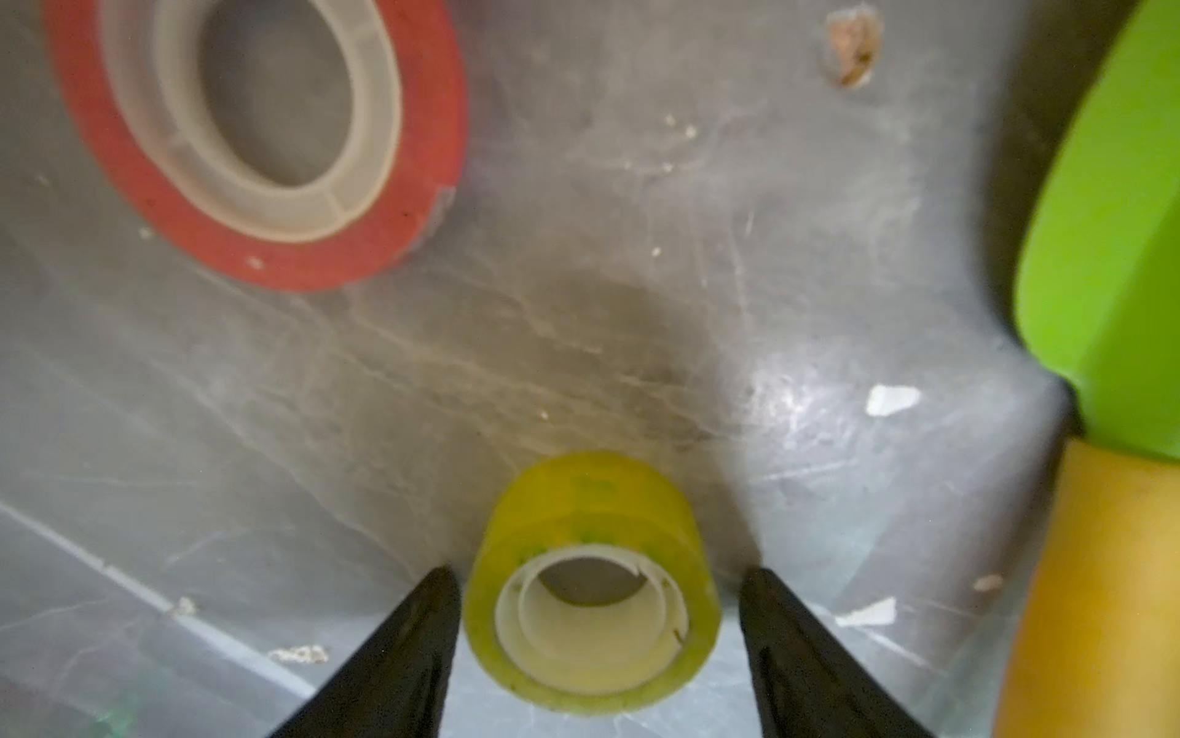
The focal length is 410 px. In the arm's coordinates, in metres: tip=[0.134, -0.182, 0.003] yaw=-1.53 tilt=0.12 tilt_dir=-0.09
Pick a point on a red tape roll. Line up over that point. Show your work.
Red tape roll: at (434, 128)
Going straight down, the gripper lands at: (592, 590)
Gap right in the picture ~ -0.022 m
Gap up in the picture ~ 0.089 m
Picture right, in the arm's axes = (cos(yaw), sin(yaw)) = (cos(-1.53), sin(-1.53)) = (0.041, -0.999)
Picture up, in the arm's axes = (-sin(yaw), cos(yaw)) = (0.999, 0.041)
Move = gap right * picture right + gap up * picture up = -0.022 * (0.041, -0.999) + 0.089 * (0.999, 0.041) = (0.088, 0.026) m
Target = tip + move = (0.134, -0.182) + (0.088, 0.026) = (0.222, -0.156) m
Length of the move = sqrt(0.088**2 + 0.026**2) = 0.092 m
Lined up to begin with (within 0.02 m)? 0.092 >= 0.02, so no
